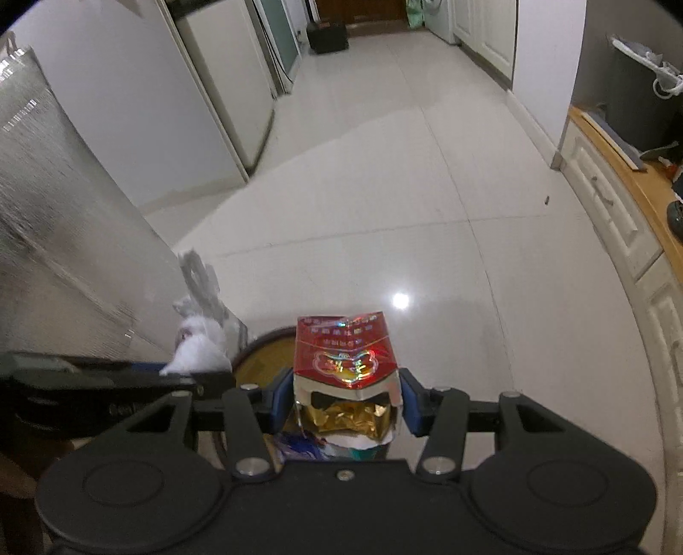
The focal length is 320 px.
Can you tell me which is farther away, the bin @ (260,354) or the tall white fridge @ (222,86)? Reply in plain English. My answer is the tall white fridge.
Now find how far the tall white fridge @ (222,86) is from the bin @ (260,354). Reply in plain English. Somewhere around 85.4 cm.
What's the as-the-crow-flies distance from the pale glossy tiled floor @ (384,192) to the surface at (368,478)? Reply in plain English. I'd say 91.5 cm.
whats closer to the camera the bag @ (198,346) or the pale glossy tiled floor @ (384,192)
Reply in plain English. Closer: the bag
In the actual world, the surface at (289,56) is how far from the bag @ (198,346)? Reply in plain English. Roughly 188.5 cm in a straight line.
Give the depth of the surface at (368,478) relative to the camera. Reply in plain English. I'd say 5.4 cm.
